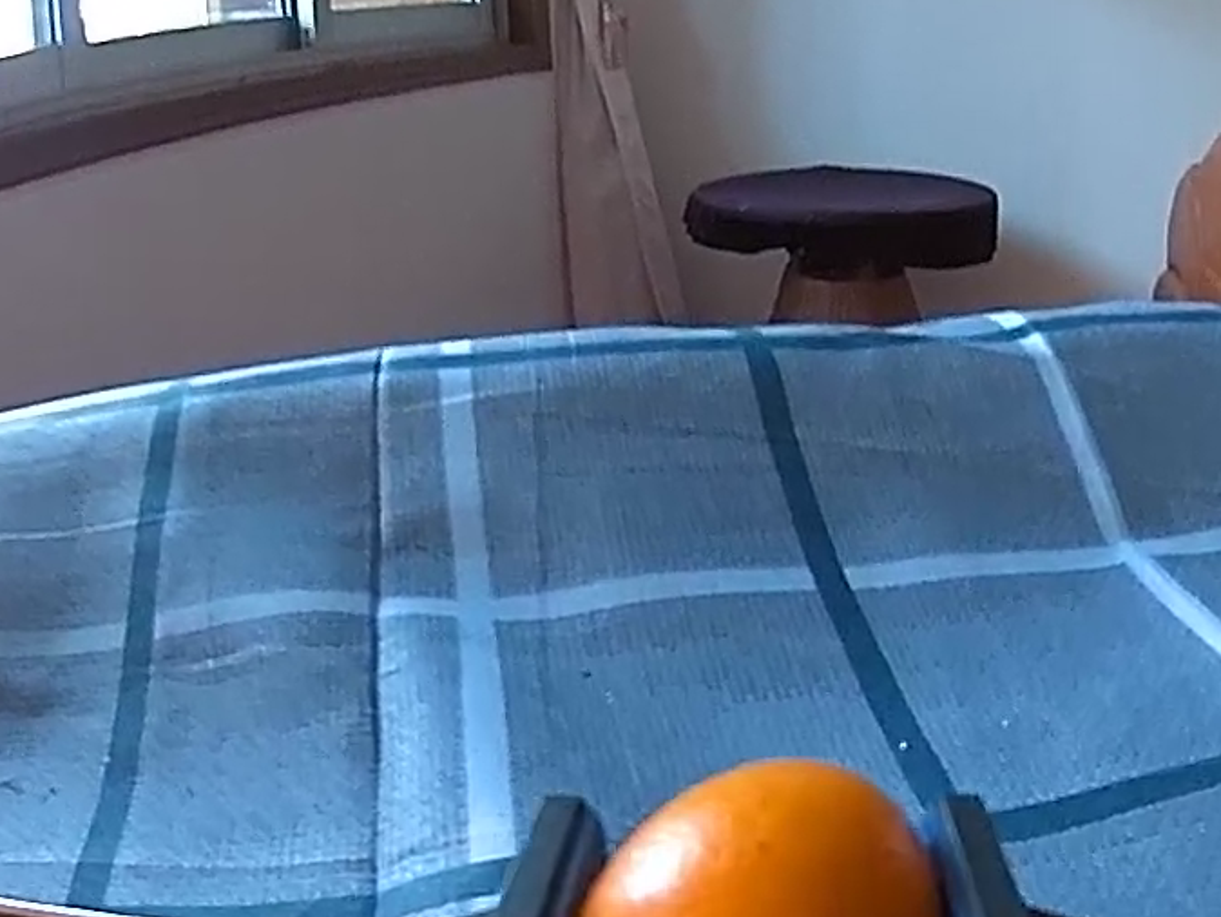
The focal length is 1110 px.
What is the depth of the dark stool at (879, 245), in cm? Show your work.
True span ≈ 55.8 cm
Endpoints: (693, 238), (994, 250)
Span in the image = √((994 − 693)² + (250 − 238)²) = 301 px
Distance = focal length × true span ÷ span in the image = 1110 × 55.8 ÷ 301 = 205.8 cm
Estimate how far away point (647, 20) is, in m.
2.34
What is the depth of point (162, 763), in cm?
25.5
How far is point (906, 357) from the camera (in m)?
0.38
